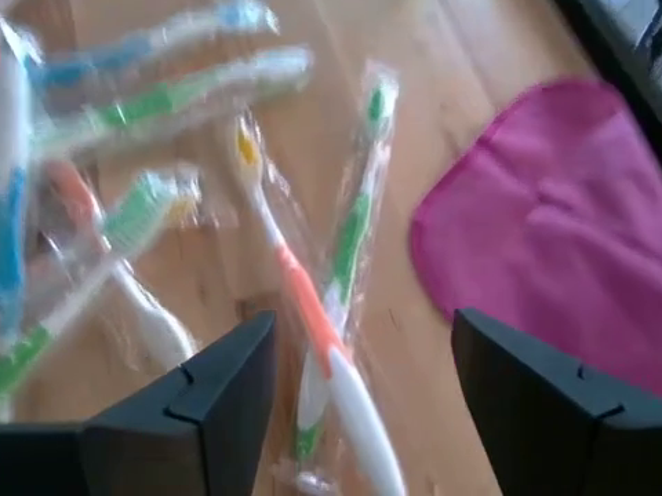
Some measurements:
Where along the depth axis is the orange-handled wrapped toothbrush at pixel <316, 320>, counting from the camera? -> Approximately 17.7 cm.
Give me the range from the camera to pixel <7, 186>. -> Approximately 16.4 cm.
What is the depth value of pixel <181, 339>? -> Approximately 16.6 cm.
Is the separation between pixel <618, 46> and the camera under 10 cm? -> No.
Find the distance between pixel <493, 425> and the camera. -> Approximately 8.6 cm.
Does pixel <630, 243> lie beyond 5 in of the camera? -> Yes.
